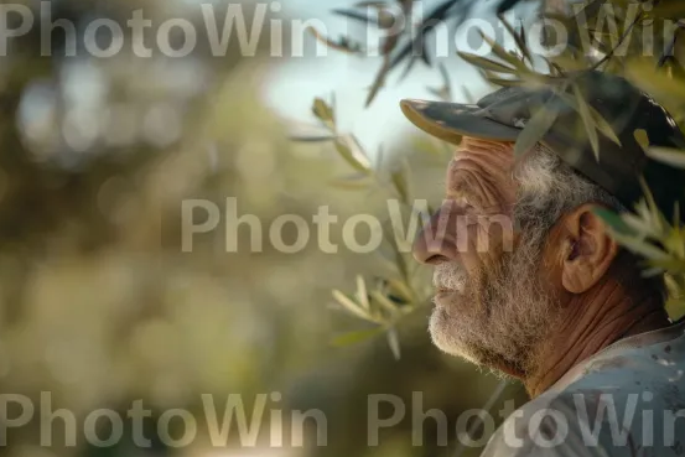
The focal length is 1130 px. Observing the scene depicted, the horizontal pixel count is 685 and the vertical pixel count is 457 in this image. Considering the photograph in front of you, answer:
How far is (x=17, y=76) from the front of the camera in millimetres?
6786

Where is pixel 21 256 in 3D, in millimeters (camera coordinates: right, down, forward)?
(-2063, 183, 7270)

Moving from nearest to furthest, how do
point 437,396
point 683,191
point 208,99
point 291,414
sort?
point 683,191
point 437,396
point 291,414
point 208,99

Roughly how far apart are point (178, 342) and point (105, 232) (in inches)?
48.5

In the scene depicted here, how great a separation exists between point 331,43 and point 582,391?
784 mm

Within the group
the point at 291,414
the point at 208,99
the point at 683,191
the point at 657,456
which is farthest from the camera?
the point at 208,99

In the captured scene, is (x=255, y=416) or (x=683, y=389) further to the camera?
(x=255, y=416)

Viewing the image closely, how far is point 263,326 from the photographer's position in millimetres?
8919

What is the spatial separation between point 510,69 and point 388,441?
3.76 m

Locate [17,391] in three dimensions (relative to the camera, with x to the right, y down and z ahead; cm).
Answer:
(-217, 110, 758)

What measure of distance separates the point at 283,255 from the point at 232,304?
580mm

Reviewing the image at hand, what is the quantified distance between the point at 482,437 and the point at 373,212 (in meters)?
1.12

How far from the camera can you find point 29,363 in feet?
24.6

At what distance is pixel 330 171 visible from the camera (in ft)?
26.8

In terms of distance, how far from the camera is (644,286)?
1.78 meters

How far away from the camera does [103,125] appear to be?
23.9 feet

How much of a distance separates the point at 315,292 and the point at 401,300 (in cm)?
626

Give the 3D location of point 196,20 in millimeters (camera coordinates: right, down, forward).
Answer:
(-856, -1219, 6613)

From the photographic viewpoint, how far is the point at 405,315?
230 centimetres

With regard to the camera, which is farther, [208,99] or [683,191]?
[208,99]

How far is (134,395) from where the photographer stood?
8.07 metres

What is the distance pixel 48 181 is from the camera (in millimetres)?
7206

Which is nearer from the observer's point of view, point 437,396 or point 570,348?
point 570,348
